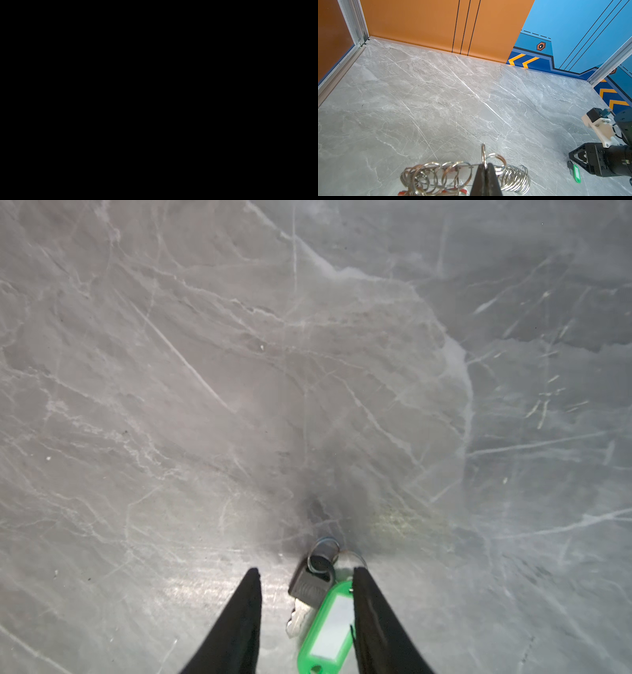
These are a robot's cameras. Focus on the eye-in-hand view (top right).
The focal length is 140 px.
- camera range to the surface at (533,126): 18.4 inches
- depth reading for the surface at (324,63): 17.0 inches
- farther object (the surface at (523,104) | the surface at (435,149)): the surface at (523,104)
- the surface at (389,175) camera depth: 11.9 inches
